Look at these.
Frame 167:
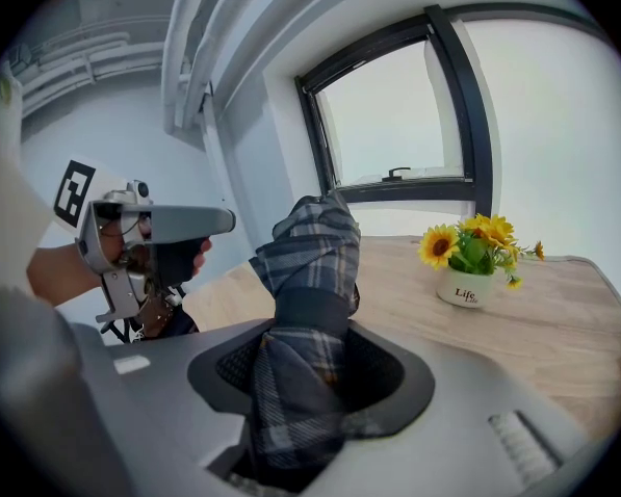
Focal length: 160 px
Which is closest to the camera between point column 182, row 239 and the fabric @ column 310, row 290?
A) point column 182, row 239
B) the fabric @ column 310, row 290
B
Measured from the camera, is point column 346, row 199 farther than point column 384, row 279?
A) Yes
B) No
A
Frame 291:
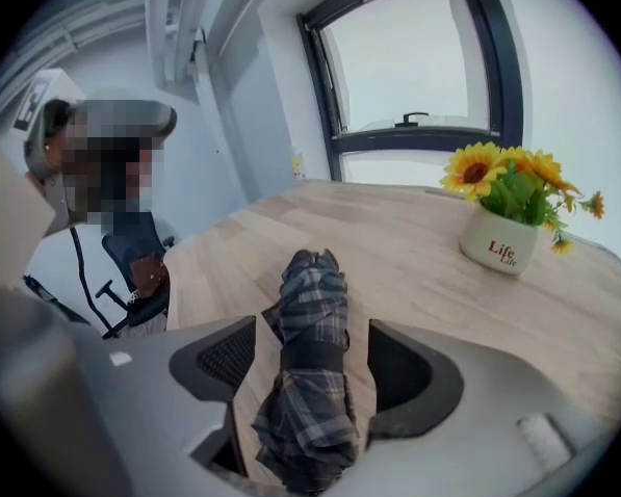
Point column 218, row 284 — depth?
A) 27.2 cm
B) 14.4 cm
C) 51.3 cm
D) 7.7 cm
A
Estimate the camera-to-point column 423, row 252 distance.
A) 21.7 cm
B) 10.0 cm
A
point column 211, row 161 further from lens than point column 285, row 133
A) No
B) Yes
B
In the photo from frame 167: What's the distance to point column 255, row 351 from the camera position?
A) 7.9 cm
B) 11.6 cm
A
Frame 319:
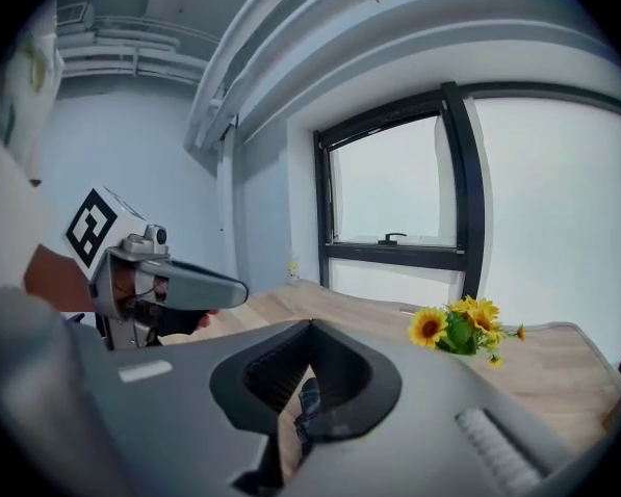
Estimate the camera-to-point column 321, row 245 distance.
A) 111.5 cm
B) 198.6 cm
A
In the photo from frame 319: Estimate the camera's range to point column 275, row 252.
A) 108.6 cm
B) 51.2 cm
A
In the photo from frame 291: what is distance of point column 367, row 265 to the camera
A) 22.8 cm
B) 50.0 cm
A
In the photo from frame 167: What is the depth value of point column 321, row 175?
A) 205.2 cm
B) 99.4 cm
B
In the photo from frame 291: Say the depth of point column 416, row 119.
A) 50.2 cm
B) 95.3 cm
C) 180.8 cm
A
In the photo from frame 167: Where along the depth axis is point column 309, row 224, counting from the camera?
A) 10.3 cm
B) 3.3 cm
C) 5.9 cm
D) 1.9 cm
A
